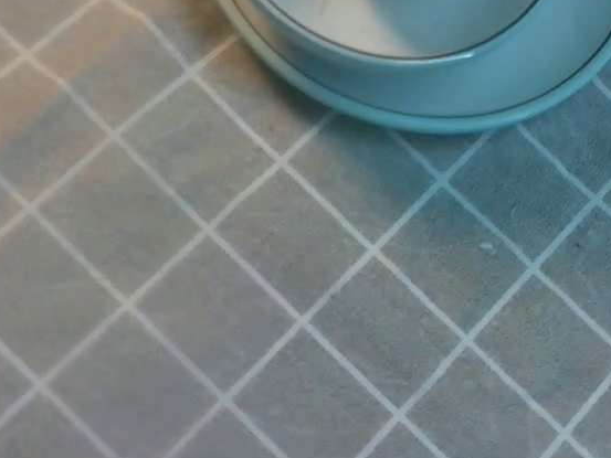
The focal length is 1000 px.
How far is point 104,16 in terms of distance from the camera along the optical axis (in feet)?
1.276

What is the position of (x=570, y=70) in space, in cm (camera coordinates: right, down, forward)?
(10.3, -6.2, 38.3)

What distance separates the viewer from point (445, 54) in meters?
0.342

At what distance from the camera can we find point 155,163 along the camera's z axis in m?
0.376

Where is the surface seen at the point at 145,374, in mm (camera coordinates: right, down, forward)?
(-56, 51, 356)

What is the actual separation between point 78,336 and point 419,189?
13.6 cm

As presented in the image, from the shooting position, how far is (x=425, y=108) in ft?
1.226

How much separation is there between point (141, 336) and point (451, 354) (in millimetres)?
112

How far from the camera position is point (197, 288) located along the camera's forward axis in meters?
0.365

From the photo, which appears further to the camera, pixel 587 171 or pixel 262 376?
pixel 587 171

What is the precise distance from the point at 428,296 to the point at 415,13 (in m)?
0.107

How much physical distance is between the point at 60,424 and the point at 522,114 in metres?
0.200

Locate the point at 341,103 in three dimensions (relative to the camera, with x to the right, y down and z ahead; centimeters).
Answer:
(1.4, -4.7, 37.0)

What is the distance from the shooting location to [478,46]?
1.124 feet

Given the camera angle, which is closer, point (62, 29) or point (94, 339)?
point (94, 339)

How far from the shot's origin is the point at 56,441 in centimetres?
34.7

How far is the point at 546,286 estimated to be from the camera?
0.379m

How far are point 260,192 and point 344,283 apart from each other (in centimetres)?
4.6

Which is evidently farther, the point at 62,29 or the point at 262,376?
the point at 62,29

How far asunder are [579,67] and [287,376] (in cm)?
16.3

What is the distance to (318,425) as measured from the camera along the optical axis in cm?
35.7
